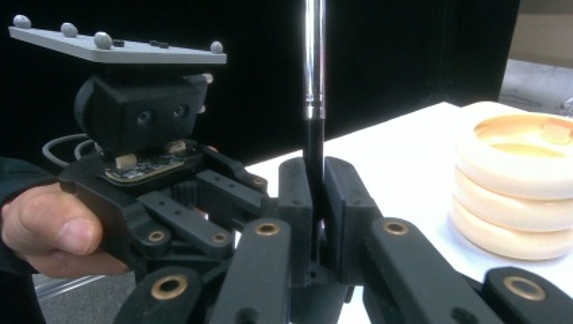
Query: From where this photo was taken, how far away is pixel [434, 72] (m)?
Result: 1.086
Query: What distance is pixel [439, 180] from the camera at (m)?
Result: 0.353
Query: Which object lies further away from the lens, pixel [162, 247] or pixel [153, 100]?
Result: pixel [153, 100]
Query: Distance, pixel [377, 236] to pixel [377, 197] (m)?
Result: 0.295
